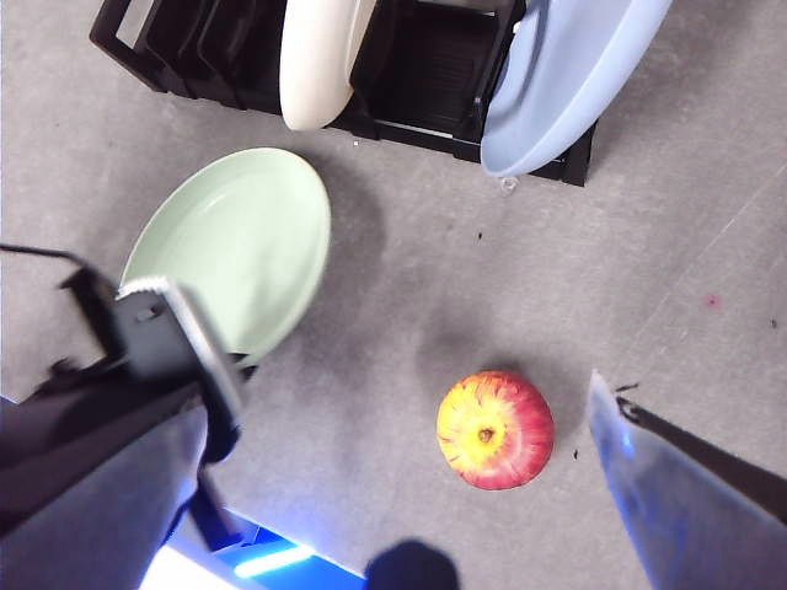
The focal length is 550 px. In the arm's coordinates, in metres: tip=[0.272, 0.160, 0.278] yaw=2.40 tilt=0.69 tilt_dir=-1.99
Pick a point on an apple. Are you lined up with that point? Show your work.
Apple: at (494, 430)
Spot straight below the gripper: (486, 430)
Gap right in the image ≈ 0.006 m
Gap up in the image ≈ 0.000 m
Image right, in the arm's axes = (cos(yaw), sin(yaw)) = (cos(2.40), sin(2.40)) = (-0.737, 0.675)
Image up, in the arm's axes = (-sin(yaw), cos(yaw)) = (-0.675, -0.737)
Move = gap right × image right + gap up × image up = 0.006 × (-0.737, 0.675) + 0.000 × (-0.675, -0.737) = (-0.004, 0.004) m
Target = tip + move = (0.272, 0.160) + (-0.004, 0.004) = (0.268, 0.164) m
Length of the move = √((-0.004)² + 0.004²) = 0.006 m
Lined up (within 0.02 m)? 0.006 < 0.02, so yes
